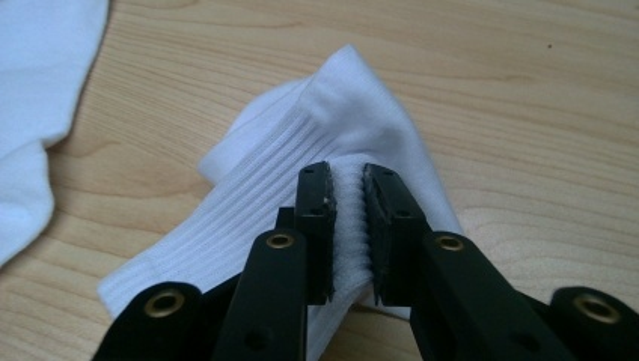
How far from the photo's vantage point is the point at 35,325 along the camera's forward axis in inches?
4.48

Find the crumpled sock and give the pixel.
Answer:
[332, 142]

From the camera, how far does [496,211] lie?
11.8 centimetres

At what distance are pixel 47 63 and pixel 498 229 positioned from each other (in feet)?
0.73

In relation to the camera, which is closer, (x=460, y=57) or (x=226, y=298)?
(x=226, y=298)

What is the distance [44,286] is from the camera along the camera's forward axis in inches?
4.71

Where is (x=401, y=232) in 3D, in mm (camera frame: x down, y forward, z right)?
(12, 72, 18)

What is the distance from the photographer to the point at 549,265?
0.11m

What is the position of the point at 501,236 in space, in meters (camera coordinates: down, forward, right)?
(0.020, 0.114, 0.064)

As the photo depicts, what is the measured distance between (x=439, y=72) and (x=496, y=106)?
2.9 cm

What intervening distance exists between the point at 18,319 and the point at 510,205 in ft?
0.59

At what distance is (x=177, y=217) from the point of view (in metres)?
0.13

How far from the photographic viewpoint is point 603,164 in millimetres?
123

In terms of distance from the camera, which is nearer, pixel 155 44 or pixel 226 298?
pixel 226 298

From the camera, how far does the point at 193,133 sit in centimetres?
14.5

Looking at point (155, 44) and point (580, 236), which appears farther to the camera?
point (155, 44)

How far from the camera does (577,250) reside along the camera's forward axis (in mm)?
110

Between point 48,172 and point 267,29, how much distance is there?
0.12 metres
